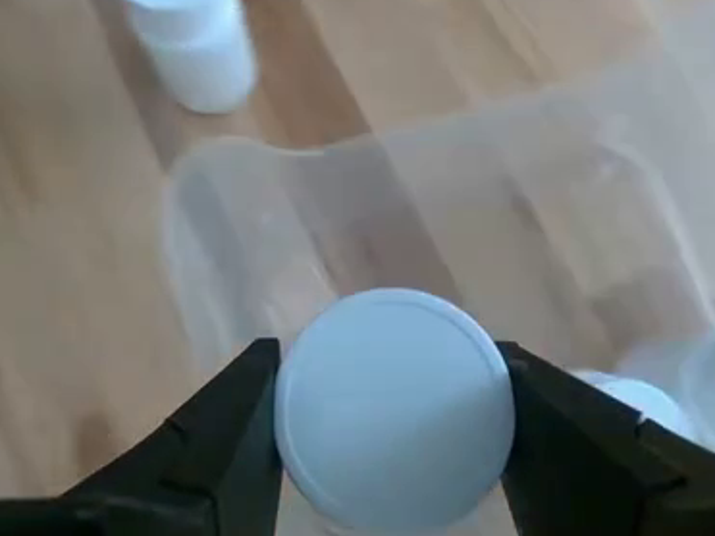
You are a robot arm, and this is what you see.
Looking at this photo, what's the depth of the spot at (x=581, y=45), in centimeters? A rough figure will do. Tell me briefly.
The spot at (x=581, y=45) has a depth from the camera of 28 centimeters.
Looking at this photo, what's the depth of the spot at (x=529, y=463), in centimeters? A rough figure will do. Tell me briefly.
The spot at (x=529, y=463) has a depth from the camera of 9 centimeters.
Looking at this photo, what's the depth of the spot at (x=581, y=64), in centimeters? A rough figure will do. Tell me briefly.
The spot at (x=581, y=64) has a depth from the camera of 28 centimeters.
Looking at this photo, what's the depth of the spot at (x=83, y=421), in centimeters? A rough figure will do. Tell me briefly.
The spot at (x=83, y=421) has a depth from the camera of 24 centimeters.
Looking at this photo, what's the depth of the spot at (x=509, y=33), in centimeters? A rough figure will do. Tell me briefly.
The spot at (x=509, y=33) has a depth from the camera of 28 centimeters.
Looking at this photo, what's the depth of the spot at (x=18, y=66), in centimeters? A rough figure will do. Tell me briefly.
The spot at (x=18, y=66) has a depth from the camera of 27 centimeters.
